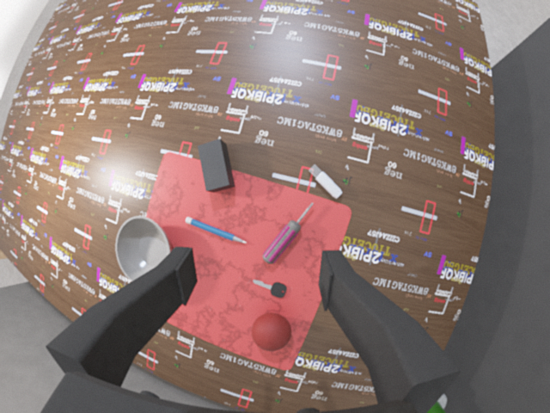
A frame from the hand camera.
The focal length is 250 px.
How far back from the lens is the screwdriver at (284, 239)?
12.9 in.

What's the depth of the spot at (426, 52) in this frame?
12.6 in.

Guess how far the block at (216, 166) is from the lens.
13.0 in.

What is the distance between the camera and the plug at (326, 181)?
12.9 in.

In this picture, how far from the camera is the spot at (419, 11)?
12.6 in.

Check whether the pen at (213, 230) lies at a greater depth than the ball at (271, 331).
Yes.

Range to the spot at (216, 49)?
14.5 in.

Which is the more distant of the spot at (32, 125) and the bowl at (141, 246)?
The spot at (32, 125).

